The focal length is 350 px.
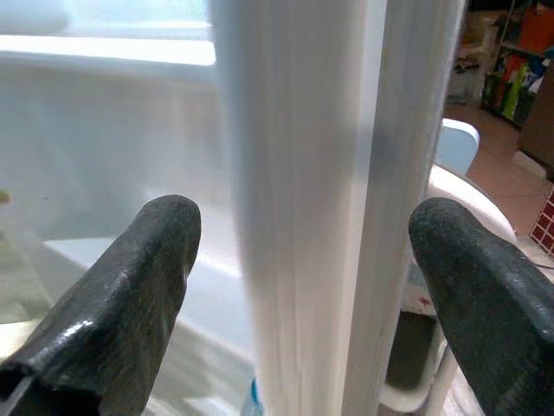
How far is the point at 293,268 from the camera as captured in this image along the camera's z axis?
0.174 metres

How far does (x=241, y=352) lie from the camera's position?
0.862ft

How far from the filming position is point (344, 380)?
0.274 metres

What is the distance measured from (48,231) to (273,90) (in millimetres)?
390

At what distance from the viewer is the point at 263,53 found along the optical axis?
0.113m

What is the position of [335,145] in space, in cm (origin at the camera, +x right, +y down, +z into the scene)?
(2.7, -2.6, 15.2)

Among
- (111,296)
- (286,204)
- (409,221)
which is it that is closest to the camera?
(111,296)

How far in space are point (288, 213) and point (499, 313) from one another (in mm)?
97

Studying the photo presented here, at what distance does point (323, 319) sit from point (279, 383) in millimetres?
52

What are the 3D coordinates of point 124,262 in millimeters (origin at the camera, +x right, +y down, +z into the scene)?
(-28, 11, 65)

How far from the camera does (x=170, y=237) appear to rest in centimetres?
8.1

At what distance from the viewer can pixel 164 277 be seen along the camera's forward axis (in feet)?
0.241

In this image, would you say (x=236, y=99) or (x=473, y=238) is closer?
(x=473, y=238)

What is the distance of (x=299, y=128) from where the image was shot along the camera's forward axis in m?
0.136

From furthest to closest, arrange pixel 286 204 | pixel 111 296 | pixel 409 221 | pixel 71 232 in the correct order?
pixel 71 232
pixel 286 204
pixel 409 221
pixel 111 296

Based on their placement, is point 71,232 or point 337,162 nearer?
point 337,162

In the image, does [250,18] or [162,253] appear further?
[250,18]

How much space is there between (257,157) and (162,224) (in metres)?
0.056

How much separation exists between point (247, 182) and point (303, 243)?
5.2 centimetres

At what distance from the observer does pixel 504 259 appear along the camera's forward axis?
68mm

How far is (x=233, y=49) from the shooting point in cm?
11.0

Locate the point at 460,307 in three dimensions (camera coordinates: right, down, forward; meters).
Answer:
(0.042, 0.023, 0.079)

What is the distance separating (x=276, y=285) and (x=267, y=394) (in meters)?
0.100
